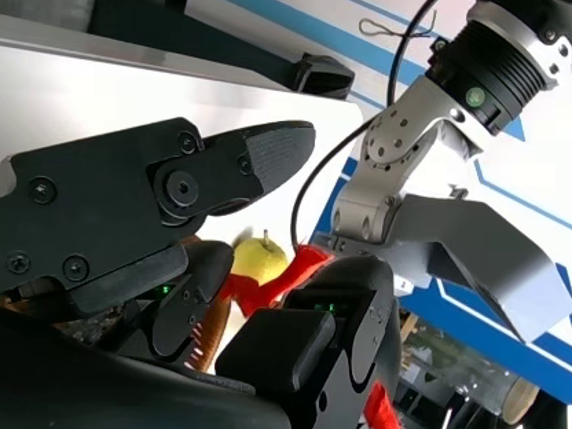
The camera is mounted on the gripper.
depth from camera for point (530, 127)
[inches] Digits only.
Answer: 44.0
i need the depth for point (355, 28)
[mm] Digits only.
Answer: 1231
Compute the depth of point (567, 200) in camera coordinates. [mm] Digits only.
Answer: 1114
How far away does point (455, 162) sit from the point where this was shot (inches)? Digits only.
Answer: 13.0
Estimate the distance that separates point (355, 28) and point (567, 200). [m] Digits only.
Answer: 0.586
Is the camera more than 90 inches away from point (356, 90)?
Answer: nope
